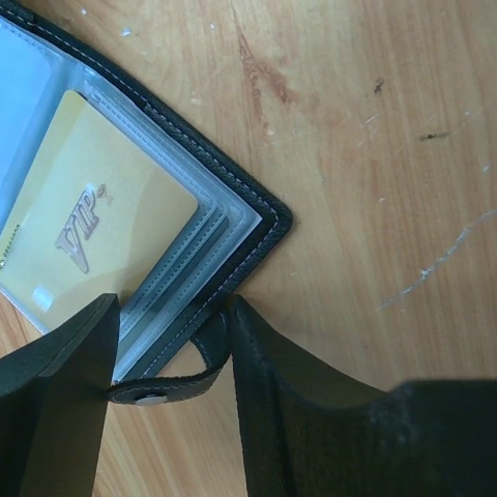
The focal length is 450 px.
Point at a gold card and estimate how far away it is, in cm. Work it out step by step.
Location: (103, 211)
Endpoints: (25, 182), (145, 275)
Span in pixels = √((145 − 25)² + (275 − 182)²) = 152 px
True span ≈ 5.2 cm
Depth = focal length × true span ÷ span in pixels = 450 × 5.2 ÷ 152 = 15.4 cm
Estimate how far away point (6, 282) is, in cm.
16.5
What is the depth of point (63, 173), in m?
0.143
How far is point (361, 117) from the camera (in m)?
0.117
